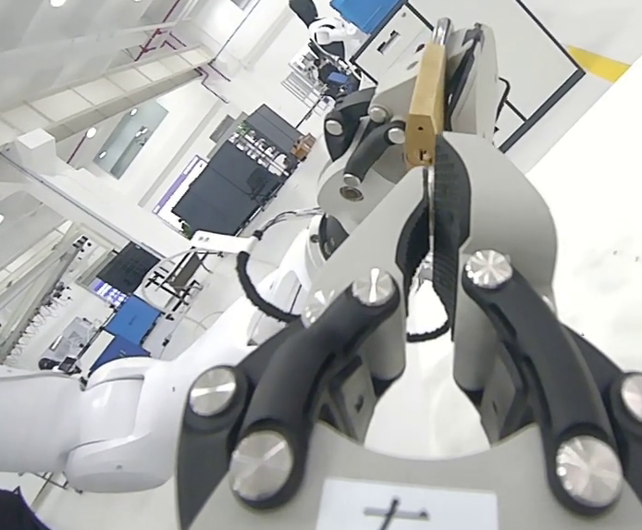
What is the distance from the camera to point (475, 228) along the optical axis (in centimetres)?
9.8

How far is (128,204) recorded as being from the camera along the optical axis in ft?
23.27

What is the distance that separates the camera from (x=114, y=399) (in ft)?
1.69

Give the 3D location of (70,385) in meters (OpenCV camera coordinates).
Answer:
(-0.259, 0.122, 0.535)

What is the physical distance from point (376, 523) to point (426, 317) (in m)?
0.51

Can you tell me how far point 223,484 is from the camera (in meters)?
0.08

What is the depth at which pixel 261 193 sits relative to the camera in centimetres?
606.5

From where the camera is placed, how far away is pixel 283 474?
0.247 feet

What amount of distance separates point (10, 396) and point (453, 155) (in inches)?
20.80

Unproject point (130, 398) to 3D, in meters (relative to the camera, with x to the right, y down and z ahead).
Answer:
(-0.190, 0.131, 0.515)

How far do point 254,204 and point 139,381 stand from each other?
5.72 m

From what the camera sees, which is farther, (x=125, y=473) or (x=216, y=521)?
(x=125, y=473)

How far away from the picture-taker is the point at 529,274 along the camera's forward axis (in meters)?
0.10

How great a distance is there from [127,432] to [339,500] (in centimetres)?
47.7

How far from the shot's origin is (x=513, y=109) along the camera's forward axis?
201.4 centimetres

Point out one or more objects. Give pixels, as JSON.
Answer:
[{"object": "key", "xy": [430, 190]}, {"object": "lock", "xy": [424, 107]}]
